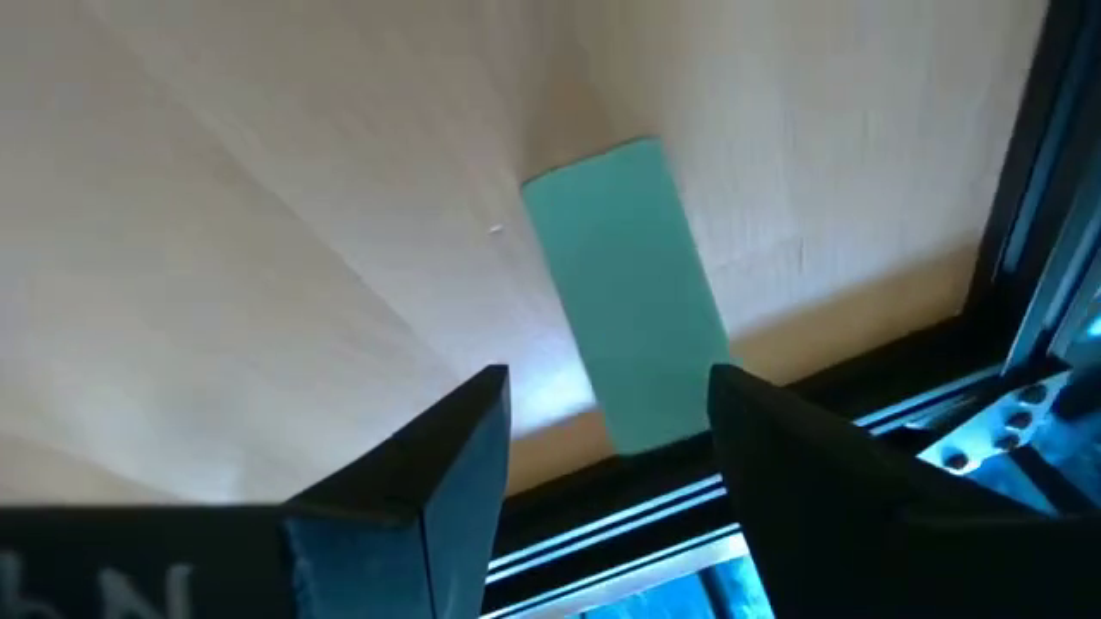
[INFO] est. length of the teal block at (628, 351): 2 inches
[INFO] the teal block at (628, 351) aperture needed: 1 inch
